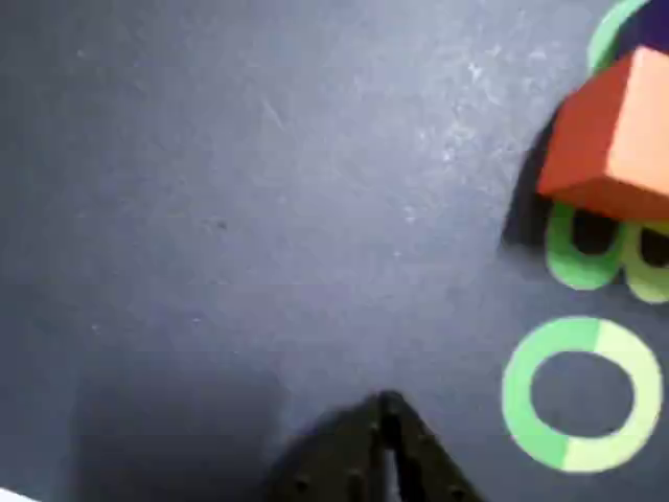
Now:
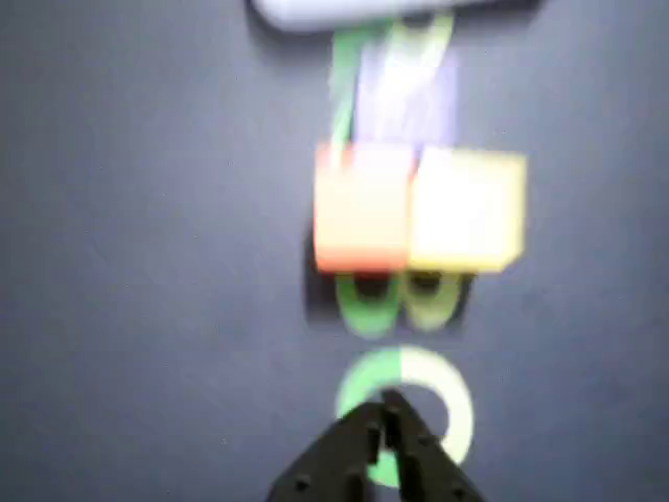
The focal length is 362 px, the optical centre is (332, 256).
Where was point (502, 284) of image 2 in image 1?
out of view
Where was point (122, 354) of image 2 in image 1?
[287, 235]
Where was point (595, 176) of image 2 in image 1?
out of view
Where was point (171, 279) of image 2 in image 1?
[364, 163]
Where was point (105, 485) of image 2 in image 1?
[232, 377]
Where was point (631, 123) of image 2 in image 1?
out of view
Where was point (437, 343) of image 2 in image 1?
[647, 326]
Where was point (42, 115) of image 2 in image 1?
out of view
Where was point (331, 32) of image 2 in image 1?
out of view
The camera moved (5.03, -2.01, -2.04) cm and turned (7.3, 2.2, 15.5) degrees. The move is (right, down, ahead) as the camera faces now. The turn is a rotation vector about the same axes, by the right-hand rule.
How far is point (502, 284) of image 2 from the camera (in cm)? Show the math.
In image 1: out of view, so can't triangulate
Estimated depth ~ 11.8 cm
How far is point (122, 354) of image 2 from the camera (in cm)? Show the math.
In image 1: (287, 235)
Lens distortion: small
Corrected for the turn = (287, 235) rotated by (-7.3, -2.2, -15.5) degrees = (275, 295)
Disparity in x = 275 - 122 = 153 px
Pixels from centre = 275 - 332 = -57 px
Depth = (focal length * move right - pixels from centre * move ahead) / disparity = (362 * 5.03 - (-57) * (-2.04)) / 153 = (1820.86 - 116.28) / 153 = 1704.58 / 153 = 11.1 cm
